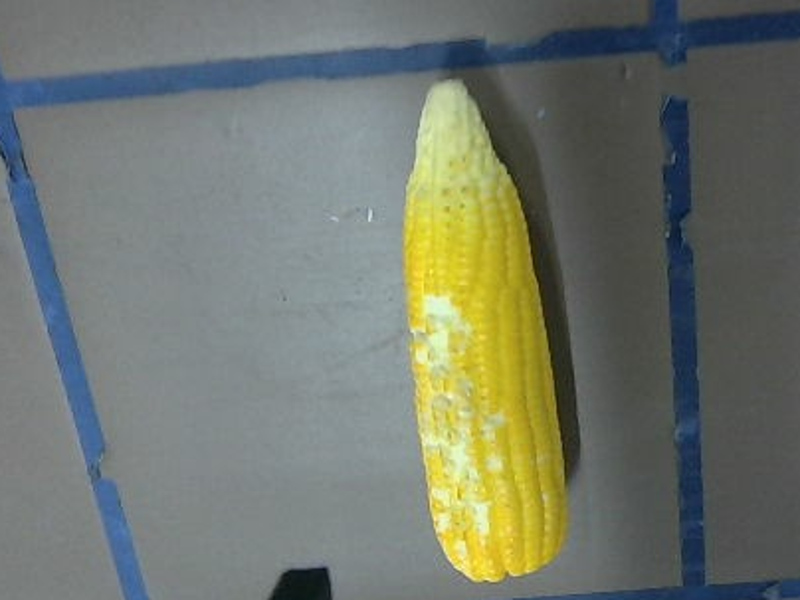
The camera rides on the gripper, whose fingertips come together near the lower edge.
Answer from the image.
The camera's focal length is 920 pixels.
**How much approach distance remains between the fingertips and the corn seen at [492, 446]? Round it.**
0.15 m from the fingertips.

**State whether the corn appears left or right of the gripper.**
left

